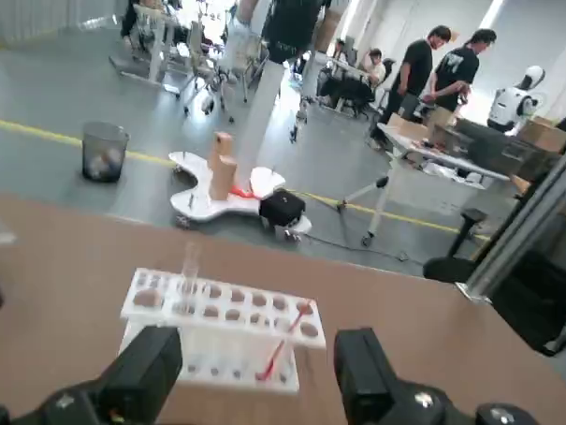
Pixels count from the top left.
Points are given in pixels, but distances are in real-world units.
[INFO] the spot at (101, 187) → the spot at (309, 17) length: 1.48 meters
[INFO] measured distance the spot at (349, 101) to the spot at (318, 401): 6.95 meters
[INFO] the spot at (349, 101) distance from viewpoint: 6.88 meters
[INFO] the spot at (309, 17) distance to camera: 1.85 meters
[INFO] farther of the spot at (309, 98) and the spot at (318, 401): the spot at (309, 98)
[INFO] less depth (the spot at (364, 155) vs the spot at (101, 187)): the spot at (101, 187)
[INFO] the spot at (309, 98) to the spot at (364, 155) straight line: 2.69 meters
